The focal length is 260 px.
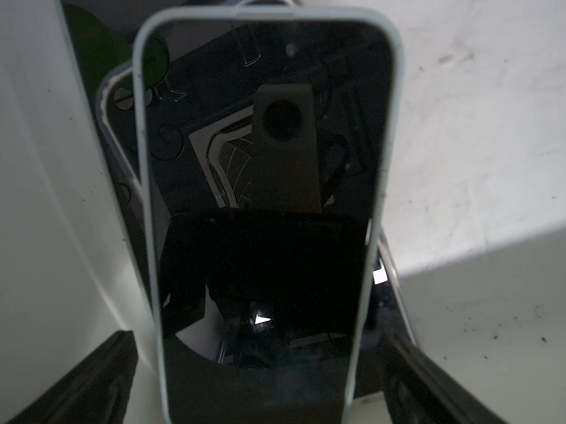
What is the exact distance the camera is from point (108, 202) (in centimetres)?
11.0

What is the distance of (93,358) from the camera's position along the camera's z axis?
0.247 feet

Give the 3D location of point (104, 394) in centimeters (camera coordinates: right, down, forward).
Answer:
(-5.6, 5.4, 7.8)

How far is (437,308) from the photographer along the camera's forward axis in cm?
12.3

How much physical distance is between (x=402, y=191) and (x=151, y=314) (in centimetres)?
12.5

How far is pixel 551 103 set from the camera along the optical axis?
0.103 meters

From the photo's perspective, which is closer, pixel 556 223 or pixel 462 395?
pixel 462 395

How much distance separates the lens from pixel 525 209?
0.113 m

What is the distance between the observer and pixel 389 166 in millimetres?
107

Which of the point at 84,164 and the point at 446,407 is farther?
the point at 84,164

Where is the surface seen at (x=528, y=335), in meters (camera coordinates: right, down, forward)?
(0.105, 0.050, 0.125)

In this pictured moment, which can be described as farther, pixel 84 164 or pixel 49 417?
pixel 84 164

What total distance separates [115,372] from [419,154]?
0.432 ft

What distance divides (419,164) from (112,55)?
12.3 centimetres

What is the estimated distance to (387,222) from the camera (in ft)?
0.372

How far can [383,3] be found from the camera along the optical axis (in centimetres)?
9.3

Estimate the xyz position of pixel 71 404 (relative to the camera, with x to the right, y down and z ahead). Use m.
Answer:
(-0.055, 0.047, 0.064)

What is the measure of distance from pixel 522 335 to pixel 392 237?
71mm

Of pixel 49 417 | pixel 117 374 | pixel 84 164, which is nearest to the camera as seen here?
pixel 49 417

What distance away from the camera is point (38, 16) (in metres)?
0.089

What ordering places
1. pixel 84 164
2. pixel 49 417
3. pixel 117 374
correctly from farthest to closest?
1. pixel 84 164
2. pixel 117 374
3. pixel 49 417
